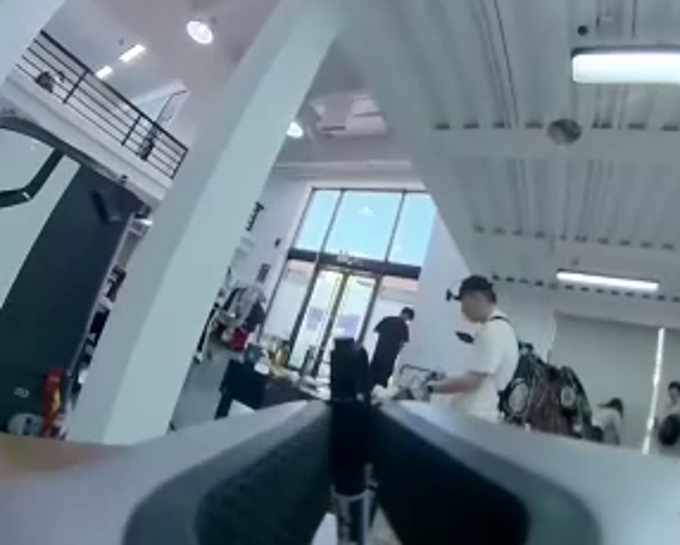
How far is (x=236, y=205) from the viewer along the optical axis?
113.4 centimetres

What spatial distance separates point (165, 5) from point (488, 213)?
599.7cm

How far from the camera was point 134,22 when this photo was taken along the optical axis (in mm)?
4898

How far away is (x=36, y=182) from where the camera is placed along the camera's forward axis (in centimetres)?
95.1

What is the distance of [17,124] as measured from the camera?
0.90m

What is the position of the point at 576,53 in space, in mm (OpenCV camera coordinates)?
(1117, -993, 1306)

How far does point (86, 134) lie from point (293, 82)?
467.9 centimetres

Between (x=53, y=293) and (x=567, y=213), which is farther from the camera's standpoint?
(x=567, y=213)

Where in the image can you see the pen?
[348, 534]

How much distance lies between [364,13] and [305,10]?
49.3cm

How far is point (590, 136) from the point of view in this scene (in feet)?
6.81

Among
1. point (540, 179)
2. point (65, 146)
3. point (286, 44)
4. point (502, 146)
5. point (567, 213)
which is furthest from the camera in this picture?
point (567, 213)

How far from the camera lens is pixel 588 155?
7.161 feet

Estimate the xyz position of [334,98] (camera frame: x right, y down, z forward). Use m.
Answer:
(-0.103, -2.979, 5.707)

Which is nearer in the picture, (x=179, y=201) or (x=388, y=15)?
(x=179, y=201)

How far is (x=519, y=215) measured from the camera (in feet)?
11.66

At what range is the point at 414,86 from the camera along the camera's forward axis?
85.34 inches

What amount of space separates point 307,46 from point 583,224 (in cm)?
339.2
